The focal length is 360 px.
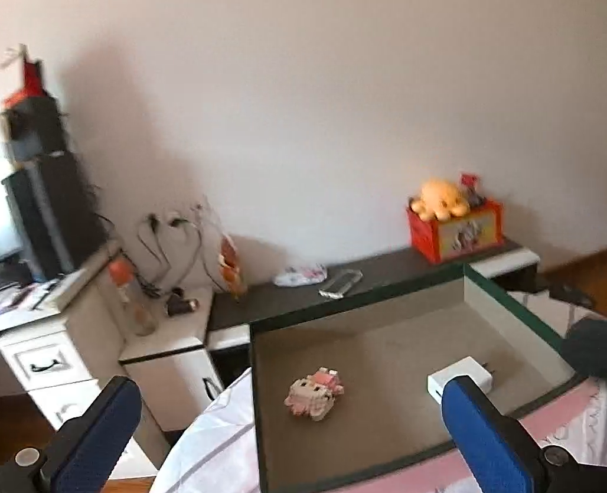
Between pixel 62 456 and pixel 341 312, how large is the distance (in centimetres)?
37.4

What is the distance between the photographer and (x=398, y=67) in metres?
1.215

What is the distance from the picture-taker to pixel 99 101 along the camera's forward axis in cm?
109.7

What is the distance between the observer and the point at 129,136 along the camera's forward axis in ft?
3.787

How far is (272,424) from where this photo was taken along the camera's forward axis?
0.309m

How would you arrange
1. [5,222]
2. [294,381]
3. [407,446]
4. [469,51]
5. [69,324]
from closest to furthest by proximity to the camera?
[407,446]
[294,381]
[69,324]
[5,222]
[469,51]

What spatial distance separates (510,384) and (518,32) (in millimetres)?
1627

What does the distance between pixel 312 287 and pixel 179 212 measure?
0.547 m

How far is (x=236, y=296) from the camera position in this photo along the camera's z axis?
129.7cm

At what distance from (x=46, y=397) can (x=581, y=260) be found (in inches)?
98.79

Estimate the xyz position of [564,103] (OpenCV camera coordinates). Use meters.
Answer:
(1.268, -0.721, 1.330)

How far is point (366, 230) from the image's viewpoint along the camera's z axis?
138.3cm

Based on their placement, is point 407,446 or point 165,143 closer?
point 407,446

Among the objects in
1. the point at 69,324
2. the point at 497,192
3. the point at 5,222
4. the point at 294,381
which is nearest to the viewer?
the point at 294,381

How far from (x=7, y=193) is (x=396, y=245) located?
4.585 feet

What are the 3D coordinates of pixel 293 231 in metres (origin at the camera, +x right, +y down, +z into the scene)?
(-0.036, -0.055, 1.344)

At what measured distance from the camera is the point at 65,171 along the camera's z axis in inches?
39.12

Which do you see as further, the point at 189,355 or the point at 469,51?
the point at 469,51

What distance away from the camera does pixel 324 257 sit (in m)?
1.391

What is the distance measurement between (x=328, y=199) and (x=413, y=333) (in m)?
0.959

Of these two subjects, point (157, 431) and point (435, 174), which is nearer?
point (157, 431)

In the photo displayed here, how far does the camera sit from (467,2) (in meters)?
1.157

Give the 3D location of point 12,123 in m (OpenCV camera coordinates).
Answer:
(-0.891, -0.407, 0.812)
